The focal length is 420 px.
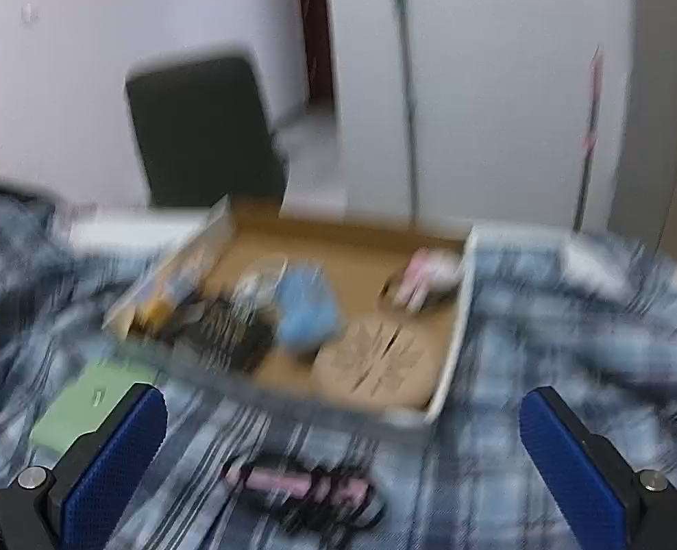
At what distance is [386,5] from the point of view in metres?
1.106

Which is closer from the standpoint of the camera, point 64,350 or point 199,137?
point 64,350

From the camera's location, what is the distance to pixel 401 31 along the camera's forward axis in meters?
1.139

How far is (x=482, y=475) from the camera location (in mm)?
209

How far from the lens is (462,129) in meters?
1.254

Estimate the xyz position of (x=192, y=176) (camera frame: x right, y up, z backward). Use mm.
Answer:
(-402, 270, -1088)

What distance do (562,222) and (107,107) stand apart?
2174 mm

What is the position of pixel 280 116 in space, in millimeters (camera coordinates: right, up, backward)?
(-556, 1515, -3818)

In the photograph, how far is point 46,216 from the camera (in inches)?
20.77

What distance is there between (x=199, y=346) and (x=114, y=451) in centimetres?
20.9

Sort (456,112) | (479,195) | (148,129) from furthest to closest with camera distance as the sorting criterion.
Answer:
(479,195), (456,112), (148,129)

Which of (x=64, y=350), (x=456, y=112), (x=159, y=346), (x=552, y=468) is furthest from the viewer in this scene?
(x=456, y=112)

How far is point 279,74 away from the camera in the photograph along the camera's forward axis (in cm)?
368.7

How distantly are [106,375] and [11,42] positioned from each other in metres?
1.813

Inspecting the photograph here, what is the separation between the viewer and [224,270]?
40.3 cm

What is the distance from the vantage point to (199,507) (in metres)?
0.206

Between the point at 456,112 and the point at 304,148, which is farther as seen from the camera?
the point at 304,148

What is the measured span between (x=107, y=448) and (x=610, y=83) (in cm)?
143.1

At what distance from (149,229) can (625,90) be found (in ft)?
4.108

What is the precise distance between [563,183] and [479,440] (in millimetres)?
1262

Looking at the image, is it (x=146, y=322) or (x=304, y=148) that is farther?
(x=304, y=148)

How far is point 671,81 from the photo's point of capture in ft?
2.030

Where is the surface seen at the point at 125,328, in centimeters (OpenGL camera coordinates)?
(-17.1, -4.3, -30.5)
